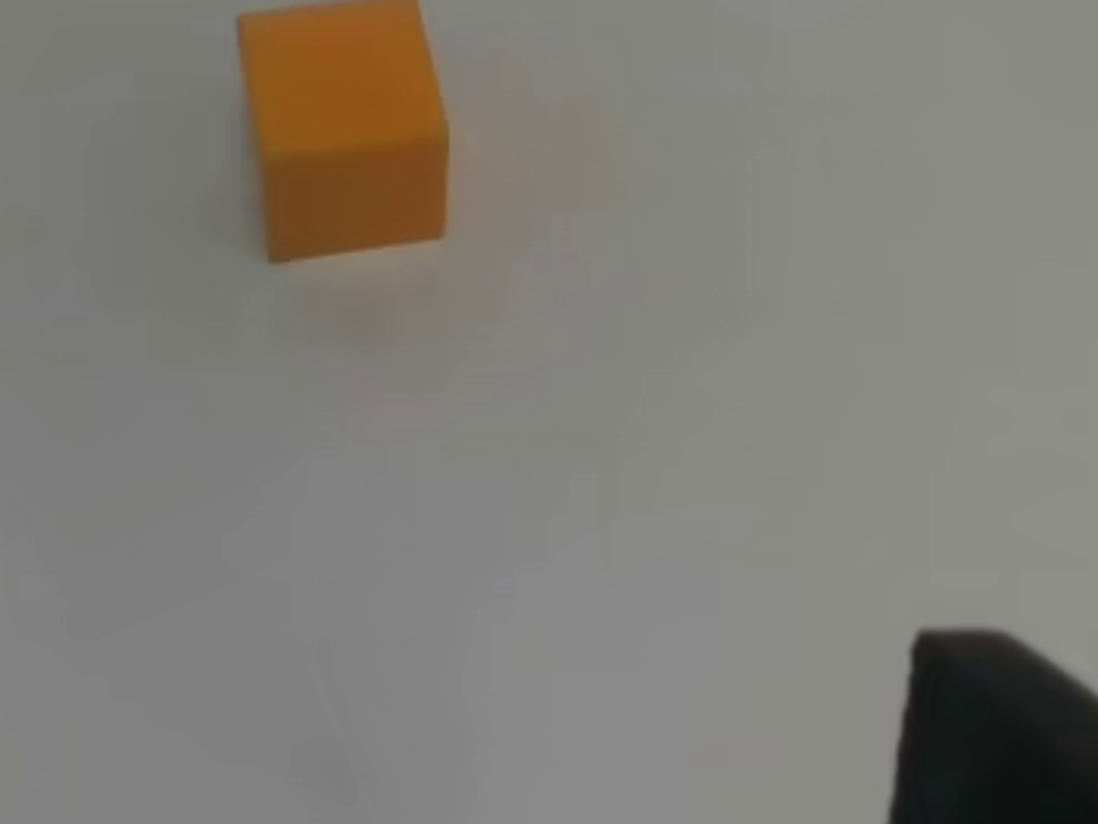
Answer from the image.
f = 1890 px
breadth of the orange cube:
3.9cm
